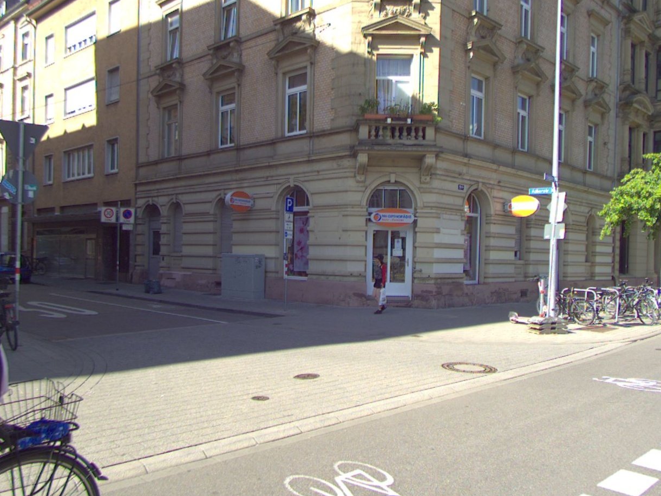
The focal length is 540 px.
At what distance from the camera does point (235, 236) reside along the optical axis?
63.9 feet

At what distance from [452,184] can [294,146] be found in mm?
5204

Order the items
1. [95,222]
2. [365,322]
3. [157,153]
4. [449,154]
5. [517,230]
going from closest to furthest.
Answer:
[365,322] < [449,154] < [517,230] < [157,153] < [95,222]

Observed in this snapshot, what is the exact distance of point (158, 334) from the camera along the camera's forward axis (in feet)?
34.2

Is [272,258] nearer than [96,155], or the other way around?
[272,258]

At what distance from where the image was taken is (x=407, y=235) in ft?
54.6

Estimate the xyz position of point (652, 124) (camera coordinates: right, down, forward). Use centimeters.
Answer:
(1609, -597, 2807)

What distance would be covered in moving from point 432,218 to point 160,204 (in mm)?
11867

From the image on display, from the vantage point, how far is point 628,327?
13347 millimetres

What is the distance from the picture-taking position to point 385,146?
15.4 m

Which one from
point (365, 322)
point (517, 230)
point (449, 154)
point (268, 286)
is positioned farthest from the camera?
point (517, 230)

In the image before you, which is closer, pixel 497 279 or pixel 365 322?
pixel 365 322

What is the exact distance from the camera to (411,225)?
1671cm

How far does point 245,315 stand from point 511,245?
9990 mm

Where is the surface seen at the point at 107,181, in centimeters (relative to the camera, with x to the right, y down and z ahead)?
(-1065, -306, 2509)

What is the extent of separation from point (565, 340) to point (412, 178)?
7.05 m

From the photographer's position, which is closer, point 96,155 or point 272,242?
point 272,242

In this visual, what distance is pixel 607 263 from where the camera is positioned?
2485 centimetres

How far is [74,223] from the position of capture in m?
27.1

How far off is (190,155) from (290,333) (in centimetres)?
1236

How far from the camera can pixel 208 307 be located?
1657 cm

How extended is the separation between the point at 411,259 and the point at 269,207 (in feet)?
16.9

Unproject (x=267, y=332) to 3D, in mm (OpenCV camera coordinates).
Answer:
(-1301, 1665, 10986)
